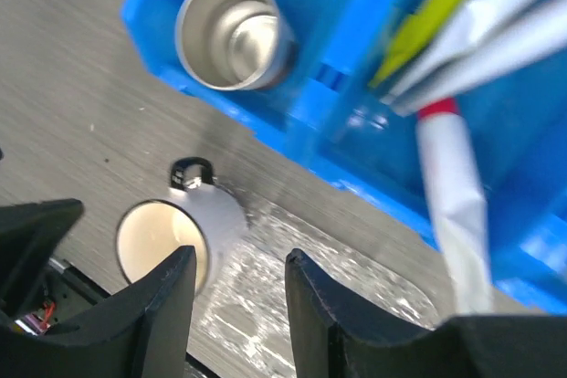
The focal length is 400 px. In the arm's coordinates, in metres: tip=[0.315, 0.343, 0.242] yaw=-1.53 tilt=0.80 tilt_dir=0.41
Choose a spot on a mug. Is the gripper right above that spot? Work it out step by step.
Mug: at (194, 217)
Where the gripper would land: (327, 191)
Error right in the picture ≈ -0.087 m
Error up in the picture ≈ -0.013 m
Picture right, in the arm's axes = (cos(yaw), sin(yaw)) = (cos(-1.53), sin(-1.53)) = (0.041, -0.999)
Picture up, in the arm's axes = (-sin(yaw), cos(yaw)) = (0.999, 0.041)
Move = error right × picture right + error up × picture up = -0.087 × (0.041, -0.999) + (-0.013) × (0.999, 0.041) = (-0.017, 0.086) m
New position = tip + move = (0.315, 0.343) + (-0.017, 0.086) = (0.298, 0.429) m
Length of the move = √((-0.017)² + 0.086²) = 0.088 m
Lined up (within 0.02 m)? 0.088 ≥ 0.02, so no
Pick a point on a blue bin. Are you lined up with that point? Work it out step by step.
Blue bin: at (552, 115)
Where the gripper would land: (327, 191)
Error right in the picture ≈ 0.164 m
Error up in the picture ≈ 0.062 m
Picture right, in the arm's axes = (cos(yaw), sin(yaw)) = (cos(-1.53), sin(-1.53)) = (0.041, -0.999)
Picture up, in the arm's axes = (-sin(yaw), cos(yaw)) = (0.999, 0.041)
Move = error right × picture right + error up × picture up = 0.164 × (0.041, -0.999) + 0.062 × (0.999, 0.041) = (0.069, -0.161) m
New position = tip + move = (0.315, 0.343) + (0.069, -0.161) = (0.384, 0.182) m
Length of the move = √(0.069² + (-0.161)²) = 0.175 m
Lined up (within 0.02 m)? 0.175 ≥ 0.02, so no
